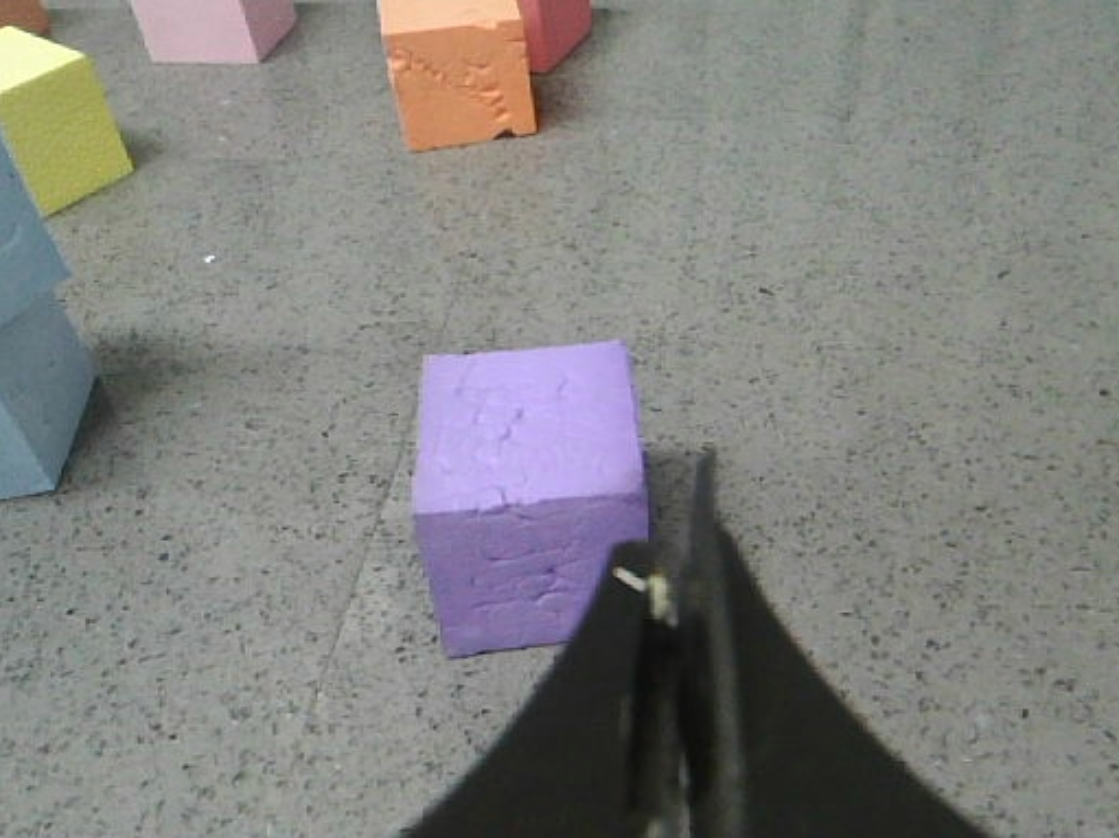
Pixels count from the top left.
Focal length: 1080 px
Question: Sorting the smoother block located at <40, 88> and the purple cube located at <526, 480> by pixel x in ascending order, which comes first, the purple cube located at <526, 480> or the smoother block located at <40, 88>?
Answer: the smoother block

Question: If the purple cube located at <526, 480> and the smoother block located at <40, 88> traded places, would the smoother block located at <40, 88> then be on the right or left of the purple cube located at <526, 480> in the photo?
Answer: right

